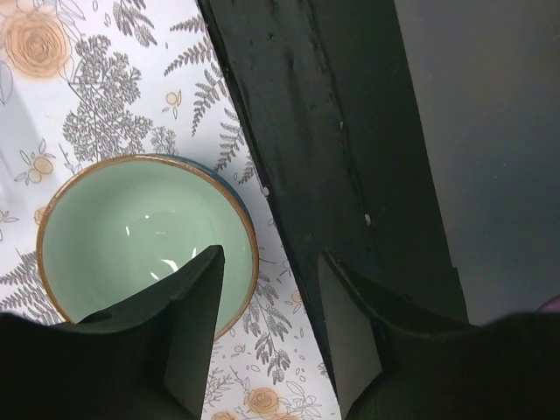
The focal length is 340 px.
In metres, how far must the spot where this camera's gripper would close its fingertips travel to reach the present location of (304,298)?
0.140

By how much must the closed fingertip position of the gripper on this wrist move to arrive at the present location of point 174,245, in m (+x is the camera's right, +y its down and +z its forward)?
(-0.068, 0.005, 0.093)

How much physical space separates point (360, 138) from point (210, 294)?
0.172 metres

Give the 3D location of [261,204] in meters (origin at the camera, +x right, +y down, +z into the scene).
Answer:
(-0.009, -0.007, 0.254)

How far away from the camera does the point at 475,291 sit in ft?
0.932

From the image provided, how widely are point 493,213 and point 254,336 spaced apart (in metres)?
0.214

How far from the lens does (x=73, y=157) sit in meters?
0.237

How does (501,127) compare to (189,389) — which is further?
(501,127)

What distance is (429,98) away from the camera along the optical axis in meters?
0.243

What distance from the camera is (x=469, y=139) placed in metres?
0.253

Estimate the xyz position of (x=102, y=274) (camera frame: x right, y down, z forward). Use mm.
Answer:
(-109, 39, 219)

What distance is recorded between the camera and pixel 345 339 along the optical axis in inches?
3.69

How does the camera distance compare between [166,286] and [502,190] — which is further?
[502,190]

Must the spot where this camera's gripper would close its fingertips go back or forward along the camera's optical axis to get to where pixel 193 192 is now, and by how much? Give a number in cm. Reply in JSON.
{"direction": "forward", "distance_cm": 7.1}

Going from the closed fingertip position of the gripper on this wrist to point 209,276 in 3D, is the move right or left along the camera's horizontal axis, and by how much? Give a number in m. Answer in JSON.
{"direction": "left", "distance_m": 0.021}

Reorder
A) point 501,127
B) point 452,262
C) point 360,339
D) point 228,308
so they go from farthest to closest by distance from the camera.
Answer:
point 452,262
point 501,127
point 228,308
point 360,339

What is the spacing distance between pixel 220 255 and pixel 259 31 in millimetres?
162

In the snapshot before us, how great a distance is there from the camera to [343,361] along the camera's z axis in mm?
95

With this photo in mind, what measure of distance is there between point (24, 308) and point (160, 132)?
0.570ft

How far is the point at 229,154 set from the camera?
0.243 m

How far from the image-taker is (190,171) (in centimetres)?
19.0

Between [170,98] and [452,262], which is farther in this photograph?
[452,262]

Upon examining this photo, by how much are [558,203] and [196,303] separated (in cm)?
30.4

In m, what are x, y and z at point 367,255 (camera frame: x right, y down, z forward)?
(0.074, 0.034, 0.270)

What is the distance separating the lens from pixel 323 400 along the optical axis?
30.0 centimetres

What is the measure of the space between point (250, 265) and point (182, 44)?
5.95 inches

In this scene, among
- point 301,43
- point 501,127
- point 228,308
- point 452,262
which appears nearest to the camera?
point 228,308
